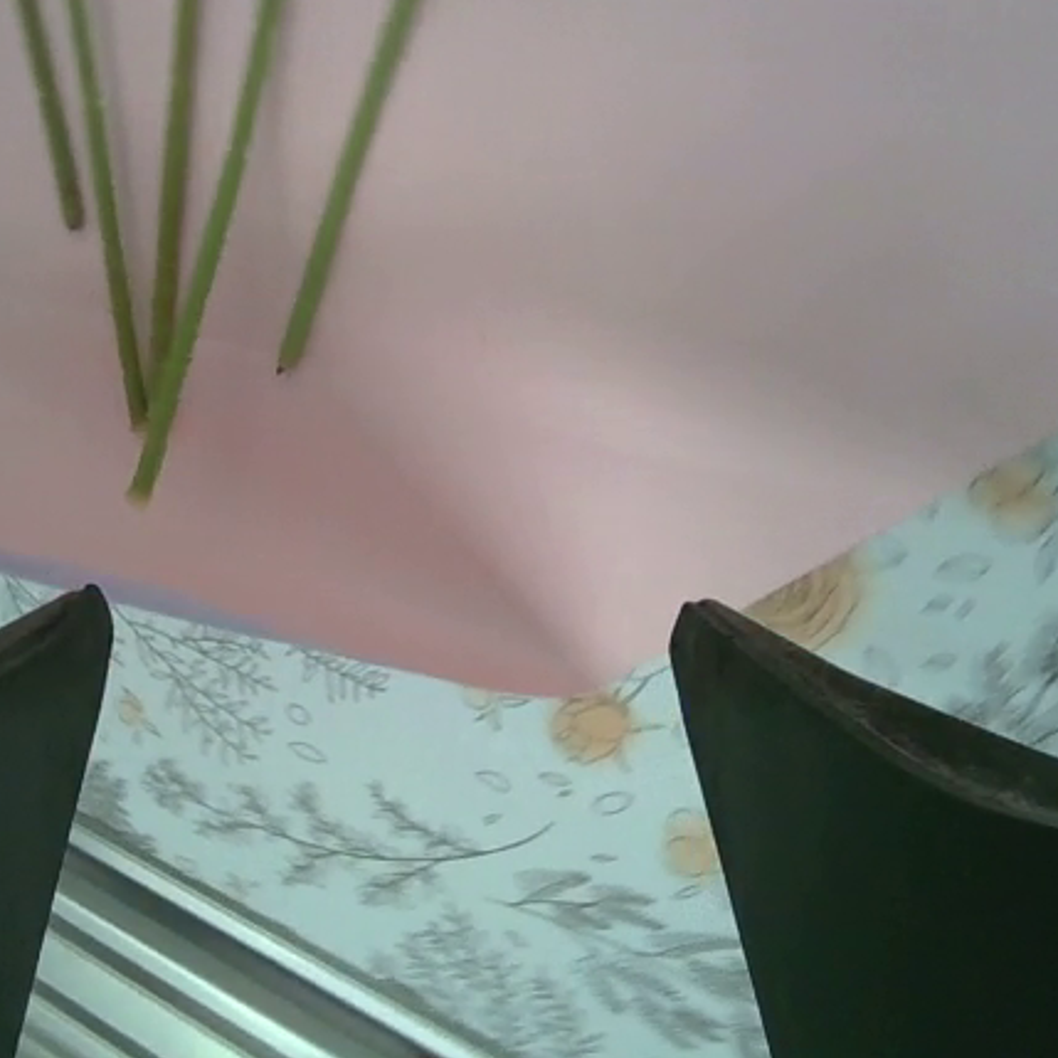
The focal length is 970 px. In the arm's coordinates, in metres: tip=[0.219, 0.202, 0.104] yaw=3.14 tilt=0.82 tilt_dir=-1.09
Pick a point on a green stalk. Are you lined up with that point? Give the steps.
Green stalk: at (255, 87)
Spot straight below the gripper: (568, 513)
Gap right in the image ≈ -0.085 m
Gap up in the image ≈ 0.105 m
Image right, in the arm's axes = (cos(yaw), sin(yaw)) = (cos(3.14), sin(3.14)) = (-1.000, 0.002)
Image up, in the arm's axes = (-sin(yaw), cos(yaw)) = (-0.002, -1.000)
Move = gap right · image right + gap up · image up = -0.085 · (-1.000, 0.002) + 0.105 · (-0.002, -1.000) = (0.085, -0.105) m
Goal = tip + move = (0.219, 0.202) + (0.085, -0.105) = (0.304, 0.097) m
Length of the move = √(0.085² + (-0.105)²) = 0.135 m
Lined up (within 0.02 m)? 0.135 ≥ 0.02, so no
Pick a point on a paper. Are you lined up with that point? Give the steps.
Paper: at (758, 218)
Spot straight below the gripper: (568, 513)
Gap right in the image ≈ 0.039 m
Gap up in the image ≈ 0.067 m
Image right, in the arm's axes = (cos(yaw), sin(yaw)) = (cos(3.14), sin(3.14)) = (-1.000, 0.002)
Image up, in the arm's axes = (-sin(yaw), cos(yaw)) = (-0.002, -1.000)
Move = gap right · image right + gap up · image up = 0.039 · (-1.000, 0.002) + 0.067 · (-0.002, -1.000) = (-0.039, -0.067) m
Goal = tip + move = (0.219, 0.202) + (-0.039, -0.067) = (0.180, 0.135) m
Length of the move = √((-0.039)² + (-0.067)²) = 0.078 m
Lined up (within 0.02 m)? 0.078 ≥ 0.02, so no
